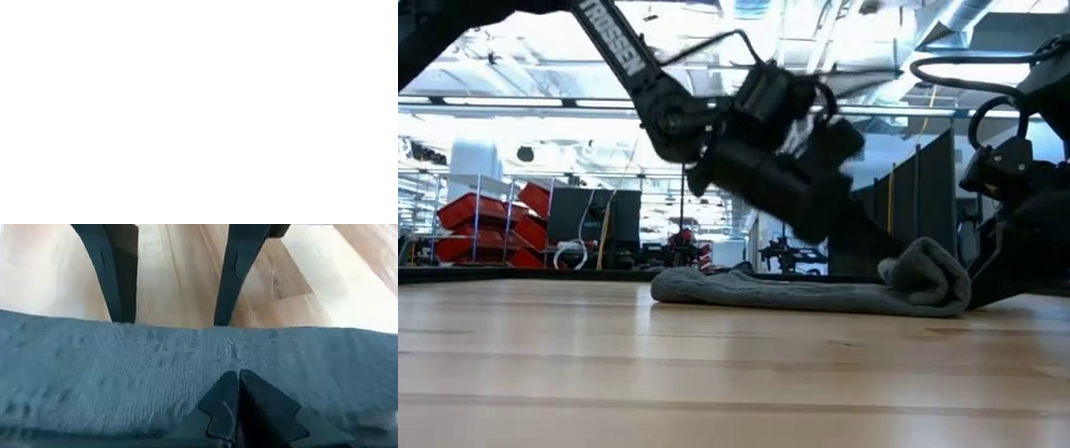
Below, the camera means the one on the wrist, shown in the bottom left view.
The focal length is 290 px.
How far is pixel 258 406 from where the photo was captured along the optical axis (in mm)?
77

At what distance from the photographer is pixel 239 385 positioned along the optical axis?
9.0 centimetres

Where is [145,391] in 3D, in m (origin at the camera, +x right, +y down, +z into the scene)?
(-0.019, 0.020, 0.103)

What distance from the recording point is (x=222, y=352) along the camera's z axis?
0.373 ft

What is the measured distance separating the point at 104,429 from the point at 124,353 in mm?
30

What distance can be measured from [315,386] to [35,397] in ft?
0.323

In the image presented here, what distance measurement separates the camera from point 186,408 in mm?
99

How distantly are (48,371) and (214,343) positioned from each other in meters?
0.063

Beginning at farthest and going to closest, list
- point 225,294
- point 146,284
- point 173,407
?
1. point 146,284
2. point 225,294
3. point 173,407

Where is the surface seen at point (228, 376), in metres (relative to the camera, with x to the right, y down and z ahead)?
(0.010, 0.014, 0.096)

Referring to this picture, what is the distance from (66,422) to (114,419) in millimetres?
16

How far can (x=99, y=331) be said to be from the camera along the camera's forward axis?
121mm

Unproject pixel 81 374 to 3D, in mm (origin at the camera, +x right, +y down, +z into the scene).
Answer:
(-43, 14, 108)

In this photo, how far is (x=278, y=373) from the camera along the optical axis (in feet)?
0.352

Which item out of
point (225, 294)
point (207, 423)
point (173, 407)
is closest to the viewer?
point (207, 423)

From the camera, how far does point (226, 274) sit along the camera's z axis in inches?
5.65

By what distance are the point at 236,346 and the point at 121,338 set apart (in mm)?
47

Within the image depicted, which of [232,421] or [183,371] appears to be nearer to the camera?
[232,421]

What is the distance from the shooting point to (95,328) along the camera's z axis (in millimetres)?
122

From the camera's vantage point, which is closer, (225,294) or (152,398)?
(152,398)

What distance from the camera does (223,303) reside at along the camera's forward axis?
0.149 meters
